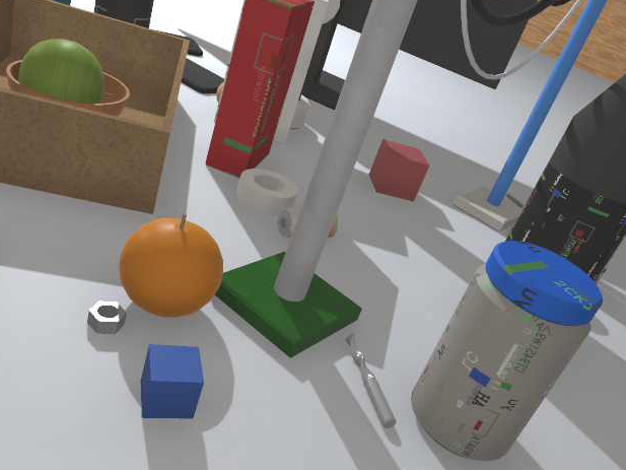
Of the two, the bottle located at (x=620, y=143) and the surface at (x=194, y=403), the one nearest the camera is the surface at (x=194, y=403).
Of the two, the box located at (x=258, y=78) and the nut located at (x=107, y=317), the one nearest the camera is the nut.
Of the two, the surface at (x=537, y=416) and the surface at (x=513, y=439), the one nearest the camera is the surface at (x=513, y=439).
